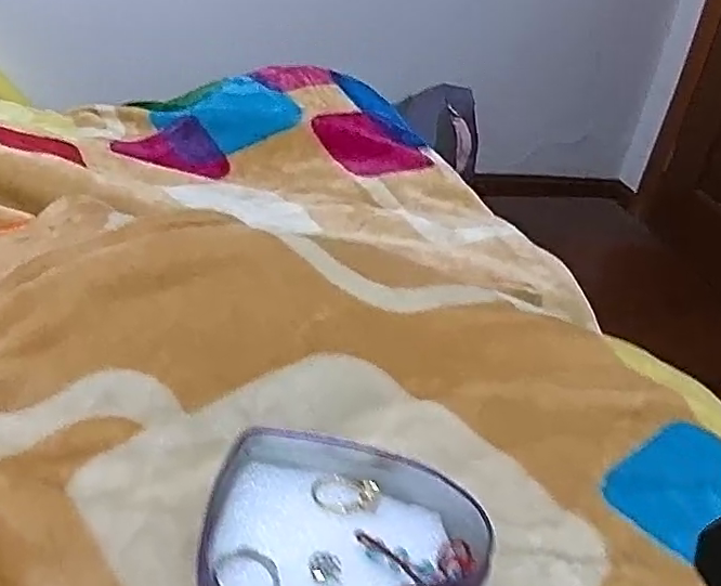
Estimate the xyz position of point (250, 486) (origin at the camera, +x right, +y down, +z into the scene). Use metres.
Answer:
(-0.041, 0.071, 0.236)

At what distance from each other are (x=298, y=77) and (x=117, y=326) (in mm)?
557

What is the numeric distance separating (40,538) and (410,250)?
436 millimetres

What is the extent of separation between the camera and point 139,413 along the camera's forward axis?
26.8 cm

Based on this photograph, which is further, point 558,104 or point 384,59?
point 558,104

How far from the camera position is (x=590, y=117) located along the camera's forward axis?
6.648ft

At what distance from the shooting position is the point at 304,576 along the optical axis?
20.3cm

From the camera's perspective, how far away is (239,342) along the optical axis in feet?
0.998

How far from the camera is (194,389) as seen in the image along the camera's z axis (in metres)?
0.281

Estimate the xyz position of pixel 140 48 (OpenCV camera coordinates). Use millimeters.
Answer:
(-457, -550, 1325)

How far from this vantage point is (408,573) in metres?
0.201

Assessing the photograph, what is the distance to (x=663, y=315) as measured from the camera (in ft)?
5.576

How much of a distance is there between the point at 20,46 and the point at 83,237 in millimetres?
1131

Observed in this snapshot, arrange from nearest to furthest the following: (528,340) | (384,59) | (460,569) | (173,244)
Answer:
(460,569)
(173,244)
(528,340)
(384,59)

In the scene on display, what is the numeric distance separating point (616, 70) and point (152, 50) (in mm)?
1394

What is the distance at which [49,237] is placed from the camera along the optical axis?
380mm

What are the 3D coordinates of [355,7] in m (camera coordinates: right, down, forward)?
(-0.004, -0.691, 1.494)

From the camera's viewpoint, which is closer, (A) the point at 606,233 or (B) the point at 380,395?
(B) the point at 380,395

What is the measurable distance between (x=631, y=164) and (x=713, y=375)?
3.056ft

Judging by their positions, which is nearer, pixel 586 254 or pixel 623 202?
pixel 586 254

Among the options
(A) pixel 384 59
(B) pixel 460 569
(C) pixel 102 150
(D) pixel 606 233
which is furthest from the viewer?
(D) pixel 606 233

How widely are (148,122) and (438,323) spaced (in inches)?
20.89

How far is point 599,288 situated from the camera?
1.735 m
